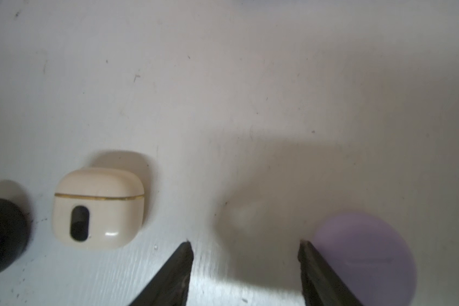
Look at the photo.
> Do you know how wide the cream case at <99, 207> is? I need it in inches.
2.0 in
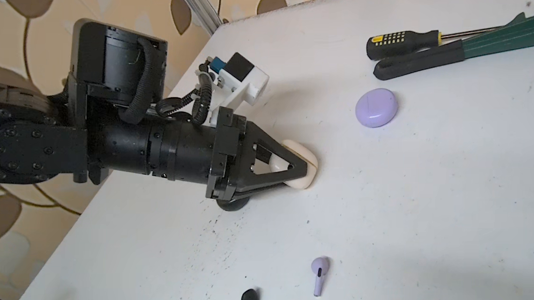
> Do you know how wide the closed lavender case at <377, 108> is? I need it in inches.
1.9 in
